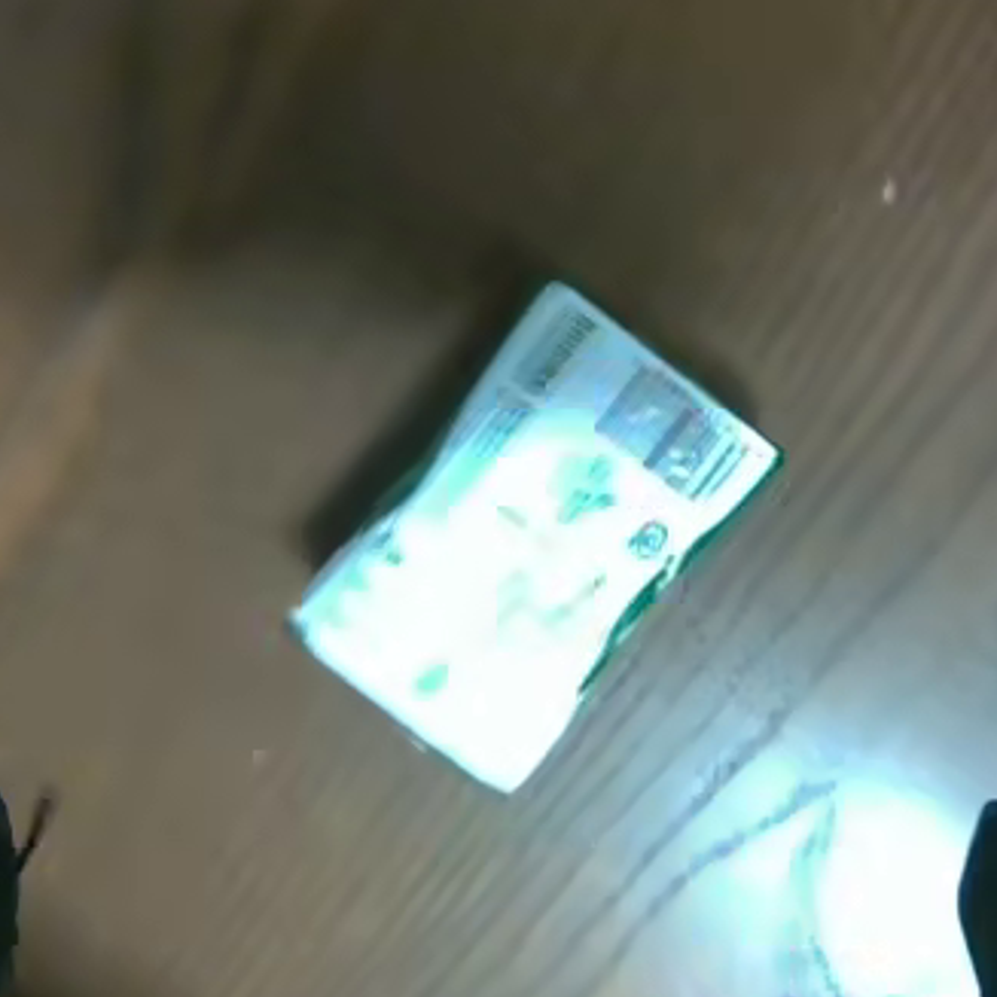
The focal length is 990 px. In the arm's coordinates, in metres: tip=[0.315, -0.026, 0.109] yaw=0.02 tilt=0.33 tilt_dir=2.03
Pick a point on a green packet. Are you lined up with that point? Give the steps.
Green packet: pixel (468, 611)
Spot straight below the gripper: (562, 639)
Gap right in the picture ≈ -0.018 m
Gap up in the picture ≈ 0.004 m
Picture right, in the arm's axes = (cos(yaw), sin(yaw)) = (cos(0.02), sin(0.02)) = (1.000, 0.020)
Picture up, in the arm's axes = (-sin(yaw), cos(yaw)) = (-0.020, 1.000)
Move = gap right × picture right + gap up × picture up = -0.018 × (1.000, 0.020) + 0.004 × (-0.020, 1.000) = (-0.018, 0.004) m
Goal = tip + move = (0.315, -0.026) + (-0.018, 0.004) = (0.297, -0.022) m
Distance to move = √((-0.018)² + 0.004²) = 0.018 m
Lined up (within 0.02 m)? 0.018 < 0.02, so yes
